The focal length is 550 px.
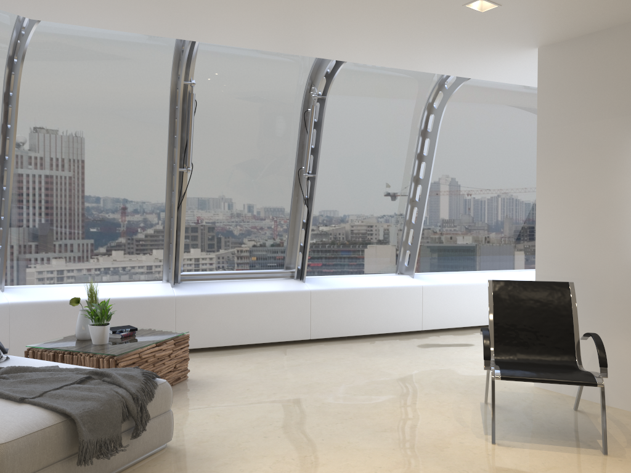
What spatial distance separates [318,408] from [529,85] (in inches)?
162

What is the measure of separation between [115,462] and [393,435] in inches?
67.3

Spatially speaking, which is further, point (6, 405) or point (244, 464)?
point (244, 464)

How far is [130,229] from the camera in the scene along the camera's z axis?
19.4 ft

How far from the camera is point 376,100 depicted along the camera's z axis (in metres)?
6.49

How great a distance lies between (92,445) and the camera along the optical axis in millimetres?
2698

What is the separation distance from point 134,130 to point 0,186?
1370 mm

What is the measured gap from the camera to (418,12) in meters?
3.91

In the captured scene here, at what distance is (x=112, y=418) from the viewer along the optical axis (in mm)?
2833

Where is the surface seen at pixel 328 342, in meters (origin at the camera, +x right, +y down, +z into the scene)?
(0.15, 1.25, 6.45)

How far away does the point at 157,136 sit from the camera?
5729mm

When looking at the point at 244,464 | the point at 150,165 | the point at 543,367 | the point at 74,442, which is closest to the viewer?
the point at 74,442

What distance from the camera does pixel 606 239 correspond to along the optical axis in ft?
13.8

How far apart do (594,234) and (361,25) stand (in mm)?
2434

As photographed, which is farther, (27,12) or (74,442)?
(27,12)

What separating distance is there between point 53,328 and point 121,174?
5.50ft

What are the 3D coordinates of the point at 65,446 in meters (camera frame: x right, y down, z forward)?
(-1.21, 1.02, 2.65)

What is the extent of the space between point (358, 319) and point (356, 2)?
3893 mm

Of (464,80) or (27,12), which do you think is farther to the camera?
(464,80)

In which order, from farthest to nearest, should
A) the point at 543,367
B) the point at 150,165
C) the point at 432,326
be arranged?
the point at 432,326 > the point at 150,165 > the point at 543,367

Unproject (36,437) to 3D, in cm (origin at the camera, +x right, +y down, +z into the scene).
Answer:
(-129, 93, 252)

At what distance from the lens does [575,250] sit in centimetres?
441

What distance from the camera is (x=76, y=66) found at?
5.22m
